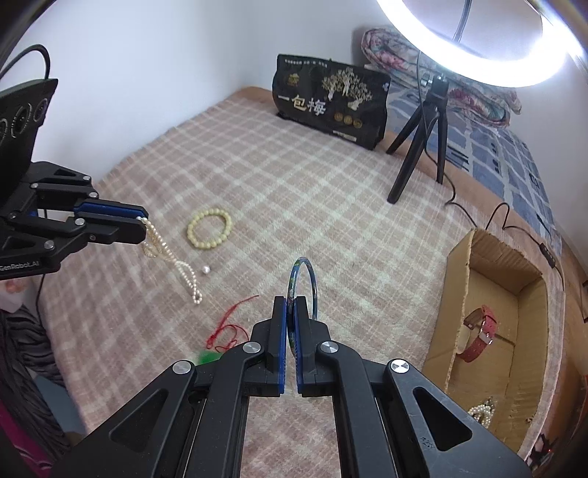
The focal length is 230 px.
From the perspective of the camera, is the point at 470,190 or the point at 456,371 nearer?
the point at 456,371

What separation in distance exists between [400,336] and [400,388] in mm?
172

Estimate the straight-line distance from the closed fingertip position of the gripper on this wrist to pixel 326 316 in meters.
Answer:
0.10

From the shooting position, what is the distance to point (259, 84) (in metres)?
0.55

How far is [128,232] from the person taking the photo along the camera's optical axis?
12.3cm

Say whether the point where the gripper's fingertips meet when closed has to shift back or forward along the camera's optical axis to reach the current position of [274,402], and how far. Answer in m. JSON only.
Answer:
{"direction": "forward", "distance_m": 0.040}

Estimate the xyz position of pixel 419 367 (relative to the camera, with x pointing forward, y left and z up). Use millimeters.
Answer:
(178, -133, -126)

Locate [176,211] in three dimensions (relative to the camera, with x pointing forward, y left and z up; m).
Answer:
(0.292, 0.160, 0.047)

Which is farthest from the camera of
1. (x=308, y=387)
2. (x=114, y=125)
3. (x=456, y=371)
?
(x=114, y=125)

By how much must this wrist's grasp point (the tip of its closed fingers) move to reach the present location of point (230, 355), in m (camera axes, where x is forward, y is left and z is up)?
(-0.056, 0.023, -0.004)

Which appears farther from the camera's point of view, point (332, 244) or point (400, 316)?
point (332, 244)

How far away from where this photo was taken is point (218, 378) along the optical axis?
0.202 ft

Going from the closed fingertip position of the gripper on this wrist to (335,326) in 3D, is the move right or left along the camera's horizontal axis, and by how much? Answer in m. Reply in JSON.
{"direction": "right", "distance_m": 0.044}

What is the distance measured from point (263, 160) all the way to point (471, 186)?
1.322 ft

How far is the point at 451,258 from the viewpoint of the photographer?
230 mm

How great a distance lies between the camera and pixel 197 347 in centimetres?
19.7

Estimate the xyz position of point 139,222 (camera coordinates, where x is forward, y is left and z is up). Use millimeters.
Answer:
(126, 99, 14)

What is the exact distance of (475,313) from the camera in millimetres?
173

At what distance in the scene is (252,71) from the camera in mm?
499

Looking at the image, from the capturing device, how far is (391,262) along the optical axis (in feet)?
0.81

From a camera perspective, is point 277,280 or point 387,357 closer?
point 387,357

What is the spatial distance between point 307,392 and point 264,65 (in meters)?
0.73

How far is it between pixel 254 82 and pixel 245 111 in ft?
0.58

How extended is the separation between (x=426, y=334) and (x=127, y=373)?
0.33 metres

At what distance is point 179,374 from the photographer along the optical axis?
61mm

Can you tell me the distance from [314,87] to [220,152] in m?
0.21

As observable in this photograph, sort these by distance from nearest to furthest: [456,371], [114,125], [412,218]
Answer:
[456,371] → [412,218] → [114,125]
